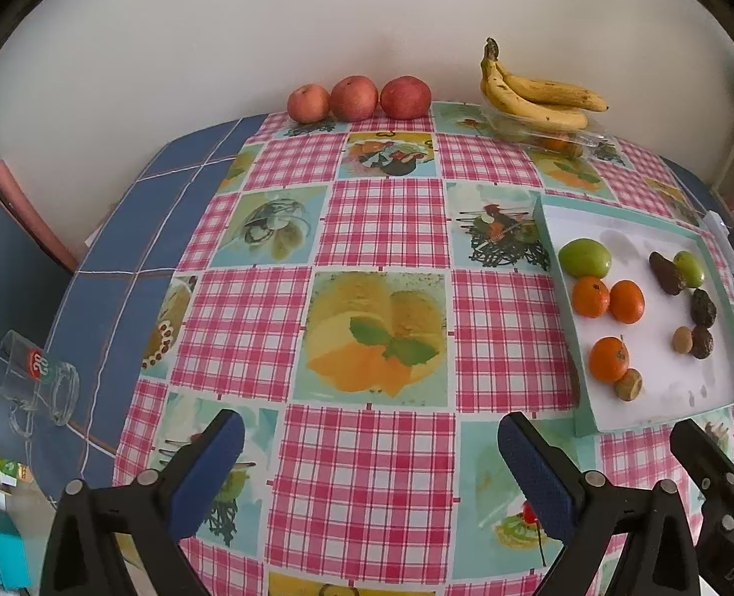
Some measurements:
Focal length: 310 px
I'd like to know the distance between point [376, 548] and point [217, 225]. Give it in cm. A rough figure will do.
About 36cm apart.
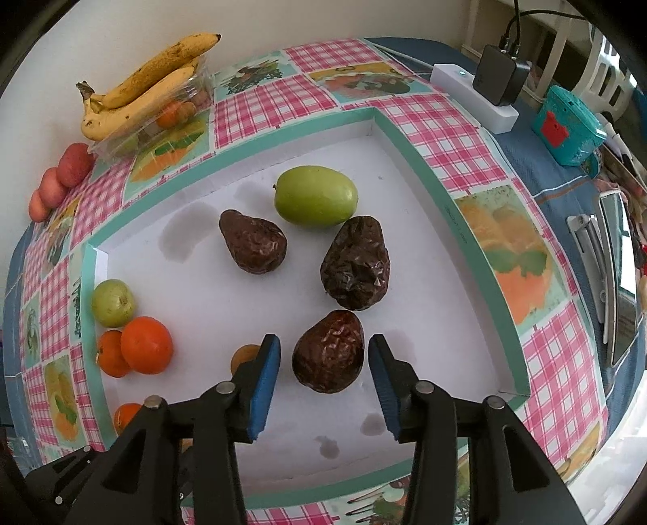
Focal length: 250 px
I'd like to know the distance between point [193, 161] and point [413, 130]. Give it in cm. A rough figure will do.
About 21cm apart.
